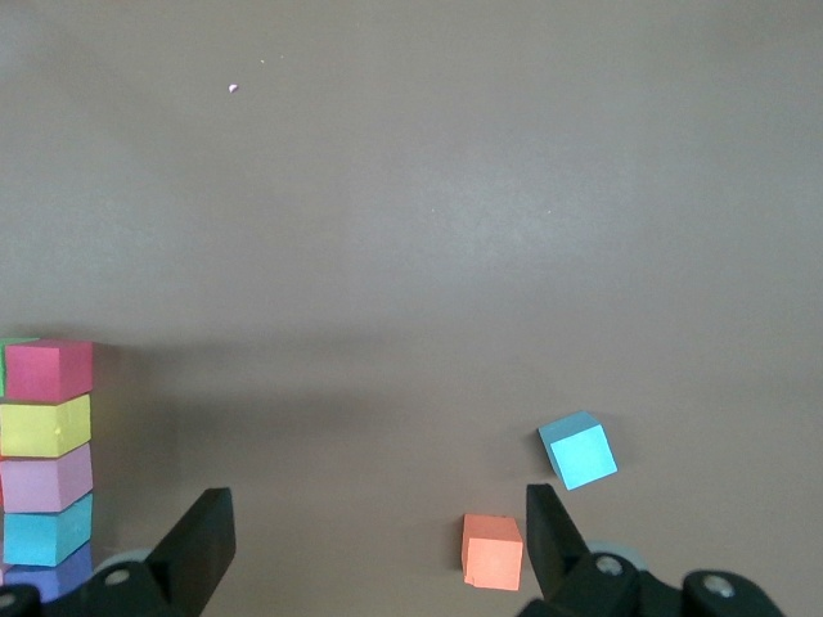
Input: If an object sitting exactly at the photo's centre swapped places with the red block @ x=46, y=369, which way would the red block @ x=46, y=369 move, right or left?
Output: right
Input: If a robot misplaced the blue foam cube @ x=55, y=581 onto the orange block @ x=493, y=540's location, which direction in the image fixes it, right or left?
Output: left
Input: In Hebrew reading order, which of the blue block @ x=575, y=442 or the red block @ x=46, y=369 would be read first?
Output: the blue block
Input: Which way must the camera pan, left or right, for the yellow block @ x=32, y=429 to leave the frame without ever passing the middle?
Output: right
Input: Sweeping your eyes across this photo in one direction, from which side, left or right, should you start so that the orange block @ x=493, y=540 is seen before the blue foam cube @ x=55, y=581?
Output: right
